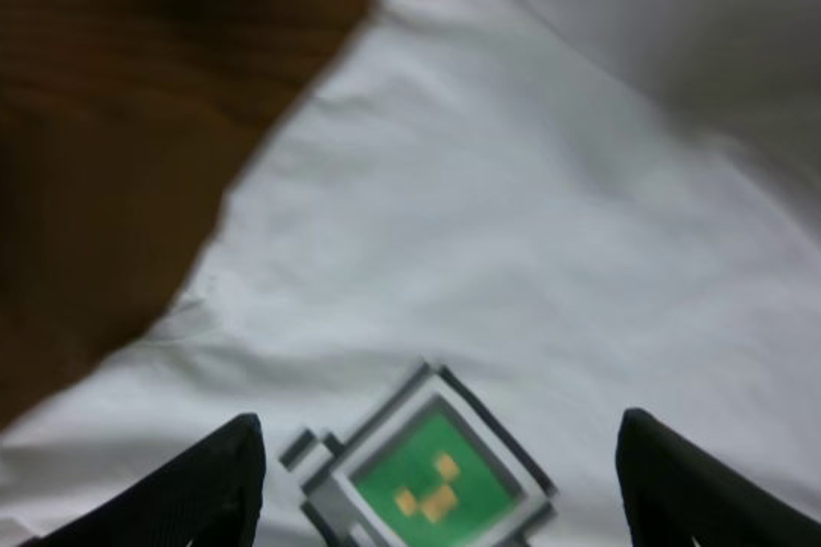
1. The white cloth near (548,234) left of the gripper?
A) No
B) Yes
A
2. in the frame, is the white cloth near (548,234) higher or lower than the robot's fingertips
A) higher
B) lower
A
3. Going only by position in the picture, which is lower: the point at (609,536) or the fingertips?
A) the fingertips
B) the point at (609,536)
B
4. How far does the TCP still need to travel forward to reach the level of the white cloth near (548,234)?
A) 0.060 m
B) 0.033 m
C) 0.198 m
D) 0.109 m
D
